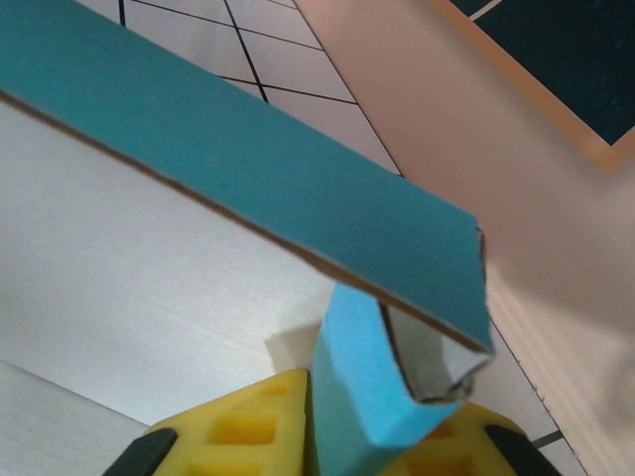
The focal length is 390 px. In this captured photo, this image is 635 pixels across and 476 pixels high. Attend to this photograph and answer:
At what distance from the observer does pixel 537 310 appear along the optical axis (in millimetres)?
220

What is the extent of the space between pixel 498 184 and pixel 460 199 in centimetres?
3.0

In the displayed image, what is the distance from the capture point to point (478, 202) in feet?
0.837

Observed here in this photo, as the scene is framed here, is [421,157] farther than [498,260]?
Yes

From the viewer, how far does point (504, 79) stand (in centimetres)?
23.9

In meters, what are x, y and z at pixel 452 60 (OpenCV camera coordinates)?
(0.096, -0.128, 0.274)

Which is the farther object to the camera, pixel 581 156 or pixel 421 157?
pixel 421 157

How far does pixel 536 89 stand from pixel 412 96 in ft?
0.344

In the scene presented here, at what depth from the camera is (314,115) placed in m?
0.325

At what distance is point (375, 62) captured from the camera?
0.350 meters

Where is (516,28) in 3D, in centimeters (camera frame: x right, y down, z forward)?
(11.9, -12.8, 23.2)

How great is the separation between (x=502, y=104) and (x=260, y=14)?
0.996ft

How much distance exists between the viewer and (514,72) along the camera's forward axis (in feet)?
0.766

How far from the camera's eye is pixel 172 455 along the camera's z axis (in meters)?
0.057

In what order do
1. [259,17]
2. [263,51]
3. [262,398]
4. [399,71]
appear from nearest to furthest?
1. [262,398]
2. [399,71]
3. [263,51]
4. [259,17]

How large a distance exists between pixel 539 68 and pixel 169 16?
300mm

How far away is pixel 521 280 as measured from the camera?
0.229 m
